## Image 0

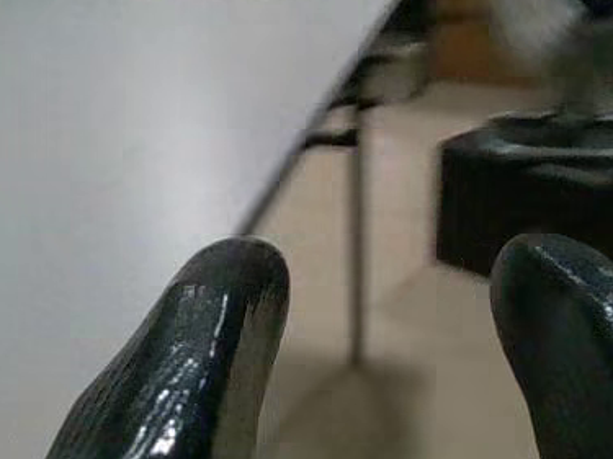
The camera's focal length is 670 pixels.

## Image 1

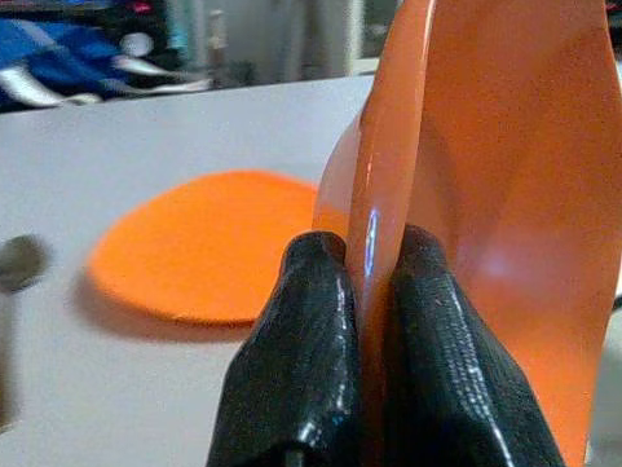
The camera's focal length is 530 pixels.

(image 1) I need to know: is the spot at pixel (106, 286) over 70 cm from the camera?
Nope.
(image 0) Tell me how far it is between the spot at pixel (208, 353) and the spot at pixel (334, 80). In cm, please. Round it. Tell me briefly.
roughly 49 cm
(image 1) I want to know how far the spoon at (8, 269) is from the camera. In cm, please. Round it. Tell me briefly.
Depth: 37 cm.
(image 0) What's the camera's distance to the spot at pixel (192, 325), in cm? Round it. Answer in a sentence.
Its depth is about 7 cm.
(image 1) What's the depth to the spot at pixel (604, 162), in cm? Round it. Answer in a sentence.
It's 19 cm away.
